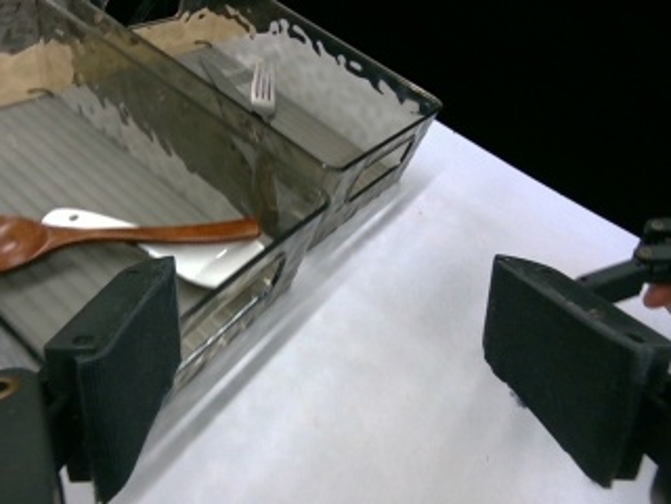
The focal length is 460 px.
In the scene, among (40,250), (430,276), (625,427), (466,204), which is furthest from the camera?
(466,204)

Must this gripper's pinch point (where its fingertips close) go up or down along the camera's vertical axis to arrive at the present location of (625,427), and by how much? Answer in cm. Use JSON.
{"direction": "down", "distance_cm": 1.9}

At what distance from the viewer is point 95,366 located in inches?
2.45

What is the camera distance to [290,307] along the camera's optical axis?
0.928 feet

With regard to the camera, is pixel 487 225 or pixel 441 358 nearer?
pixel 441 358

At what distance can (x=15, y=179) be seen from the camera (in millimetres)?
274

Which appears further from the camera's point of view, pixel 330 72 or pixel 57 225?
pixel 330 72

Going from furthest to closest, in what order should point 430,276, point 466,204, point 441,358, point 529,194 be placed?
point 529,194, point 466,204, point 430,276, point 441,358

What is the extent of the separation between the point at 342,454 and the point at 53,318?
0.545 feet

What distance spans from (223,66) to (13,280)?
301mm

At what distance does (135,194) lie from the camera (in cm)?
30.1

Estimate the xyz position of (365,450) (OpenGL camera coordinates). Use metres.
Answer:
(0.015, -0.104, -0.240)

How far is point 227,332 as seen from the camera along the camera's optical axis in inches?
9.19

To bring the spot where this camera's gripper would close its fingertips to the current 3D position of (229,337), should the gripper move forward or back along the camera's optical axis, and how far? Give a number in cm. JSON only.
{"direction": "forward", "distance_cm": 12.6}

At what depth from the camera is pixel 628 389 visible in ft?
0.232

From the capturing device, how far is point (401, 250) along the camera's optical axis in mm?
352

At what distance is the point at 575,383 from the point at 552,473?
0.763ft

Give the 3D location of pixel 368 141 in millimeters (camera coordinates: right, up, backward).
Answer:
(29, 100, -418)

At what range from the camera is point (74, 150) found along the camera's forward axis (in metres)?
0.308

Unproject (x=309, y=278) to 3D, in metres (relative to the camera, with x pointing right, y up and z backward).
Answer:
(-0.018, -0.017, -0.303)

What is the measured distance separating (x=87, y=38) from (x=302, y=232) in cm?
20.4

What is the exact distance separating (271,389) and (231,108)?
0.552 ft

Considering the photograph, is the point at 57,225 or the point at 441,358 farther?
the point at 441,358

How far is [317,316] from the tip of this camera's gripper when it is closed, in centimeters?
17.6

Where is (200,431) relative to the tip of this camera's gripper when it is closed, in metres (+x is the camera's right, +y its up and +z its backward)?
(-0.066, -0.080, -0.102)

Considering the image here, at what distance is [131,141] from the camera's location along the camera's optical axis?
1.037 ft

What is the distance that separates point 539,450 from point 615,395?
239 millimetres
